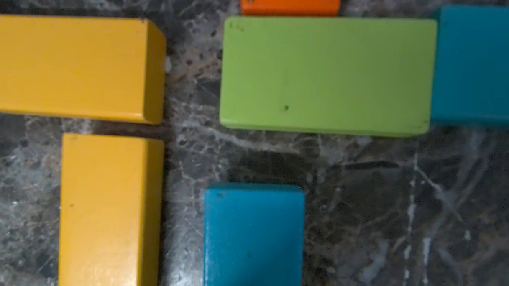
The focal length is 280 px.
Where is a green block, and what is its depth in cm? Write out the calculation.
Pixel: (314, 75)
Opposite edges: (223, 67), (432, 79)
Size in the image = sqrt((432 - 223)^2 + (79 - 67)^2) = 209 px
True size: about 6.0 cm
Distance = focal length * true size / size in the image = 280 * 6.0 / 209 = 8.0 cm
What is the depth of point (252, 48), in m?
0.083
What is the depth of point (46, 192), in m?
0.110
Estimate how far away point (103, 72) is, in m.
0.089
